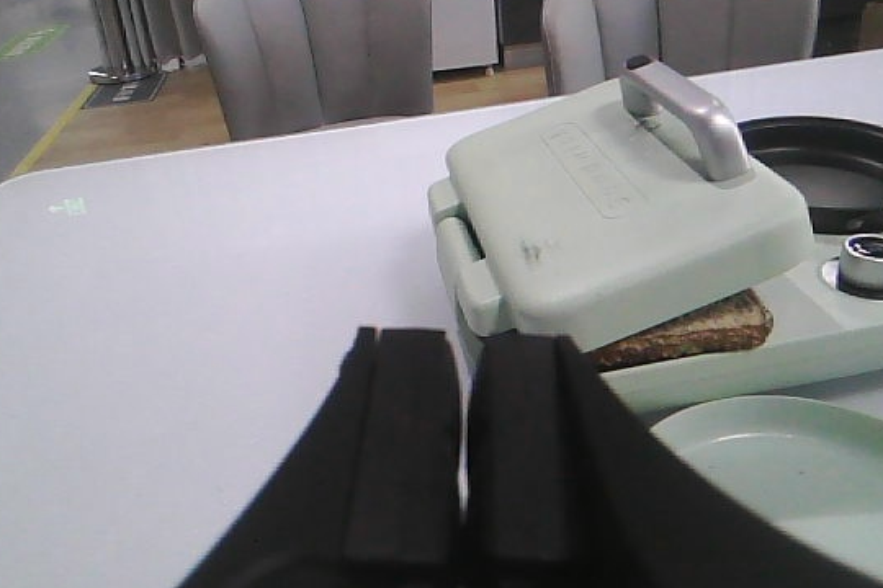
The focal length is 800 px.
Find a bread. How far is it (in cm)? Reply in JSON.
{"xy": [736, 322], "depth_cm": 42.1}
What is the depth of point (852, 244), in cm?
47.1
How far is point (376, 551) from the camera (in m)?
0.072
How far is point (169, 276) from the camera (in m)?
0.663
